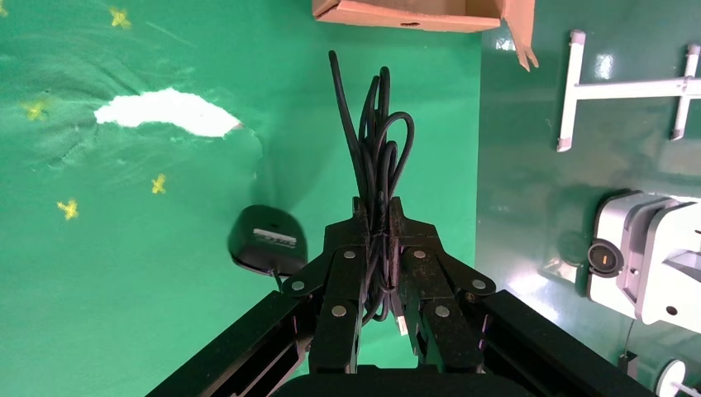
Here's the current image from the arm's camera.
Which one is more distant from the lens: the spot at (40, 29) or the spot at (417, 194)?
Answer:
The spot at (417, 194), I'd say.
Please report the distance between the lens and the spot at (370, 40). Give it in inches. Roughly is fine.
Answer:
It's 13 in away.
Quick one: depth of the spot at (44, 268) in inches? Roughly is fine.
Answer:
Roughly 11 in.
